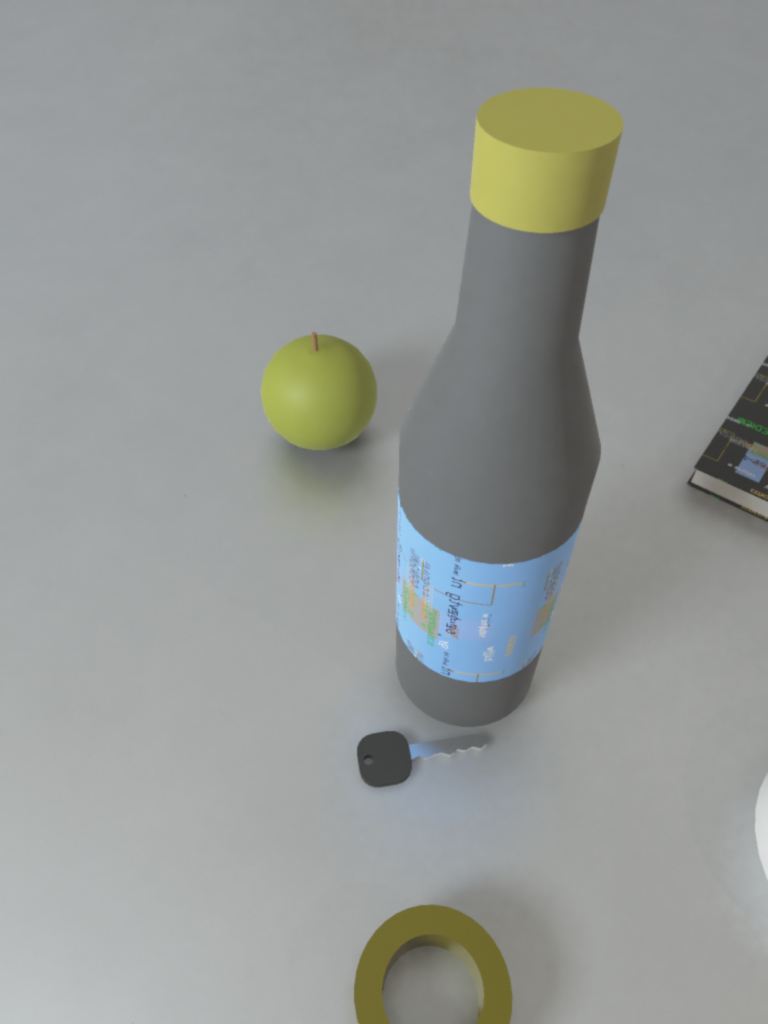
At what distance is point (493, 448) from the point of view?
203mm

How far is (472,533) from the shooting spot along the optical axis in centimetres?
22.1

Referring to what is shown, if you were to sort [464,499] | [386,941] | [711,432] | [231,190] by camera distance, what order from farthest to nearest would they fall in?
[231,190] → [711,432] → [386,941] → [464,499]

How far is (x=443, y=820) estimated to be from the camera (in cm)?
29.5

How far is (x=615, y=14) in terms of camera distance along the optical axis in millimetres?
830

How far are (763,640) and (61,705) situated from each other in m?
0.306

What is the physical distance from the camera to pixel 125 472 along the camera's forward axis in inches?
16.15

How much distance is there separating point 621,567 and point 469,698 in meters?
0.116

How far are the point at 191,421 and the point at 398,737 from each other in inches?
8.62

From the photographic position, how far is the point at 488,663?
0.910 feet

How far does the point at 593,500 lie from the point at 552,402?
8.28 inches

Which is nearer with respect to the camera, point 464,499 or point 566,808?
point 464,499

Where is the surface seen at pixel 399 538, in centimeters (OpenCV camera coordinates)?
(0.5, 0.9, 26.0)

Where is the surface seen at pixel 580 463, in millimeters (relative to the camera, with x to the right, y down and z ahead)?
(54, -13, 213)

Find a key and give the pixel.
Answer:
(402, 754)

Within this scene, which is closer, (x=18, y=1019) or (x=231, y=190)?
(x=18, y=1019)

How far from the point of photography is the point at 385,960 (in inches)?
9.80

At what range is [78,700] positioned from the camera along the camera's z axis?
32.7 centimetres
